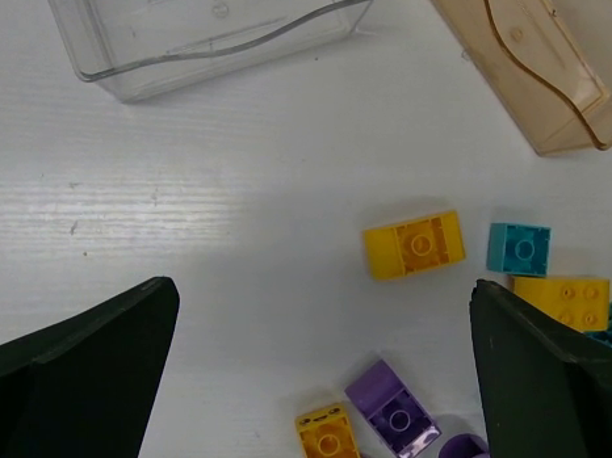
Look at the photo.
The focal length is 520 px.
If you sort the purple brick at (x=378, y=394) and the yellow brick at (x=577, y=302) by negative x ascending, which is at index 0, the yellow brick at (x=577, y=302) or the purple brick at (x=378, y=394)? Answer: the yellow brick
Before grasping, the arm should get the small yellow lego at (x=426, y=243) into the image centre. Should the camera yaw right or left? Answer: right
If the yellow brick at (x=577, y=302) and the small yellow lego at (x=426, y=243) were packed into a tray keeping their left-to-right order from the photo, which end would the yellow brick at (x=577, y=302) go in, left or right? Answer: right
